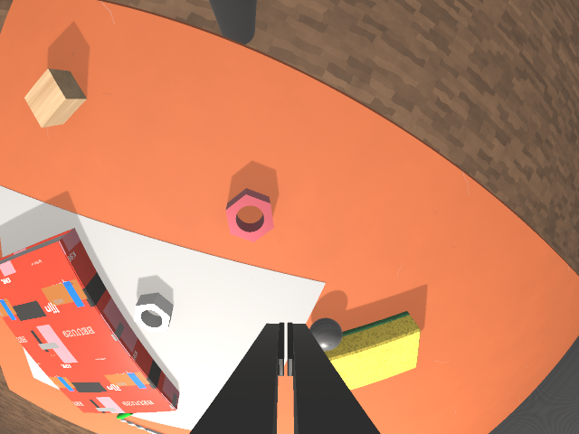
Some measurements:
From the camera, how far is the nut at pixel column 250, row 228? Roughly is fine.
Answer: About 22 centimeters from the camera.
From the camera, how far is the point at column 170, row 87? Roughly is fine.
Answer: About 18 centimeters from the camera.
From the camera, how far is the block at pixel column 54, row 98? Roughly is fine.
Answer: About 14 centimeters from the camera.
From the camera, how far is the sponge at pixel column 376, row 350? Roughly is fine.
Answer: About 25 centimeters from the camera.
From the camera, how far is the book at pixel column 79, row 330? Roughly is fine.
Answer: About 21 centimeters from the camera.
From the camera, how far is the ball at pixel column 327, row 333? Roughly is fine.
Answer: About 24 centimeters from the camera.
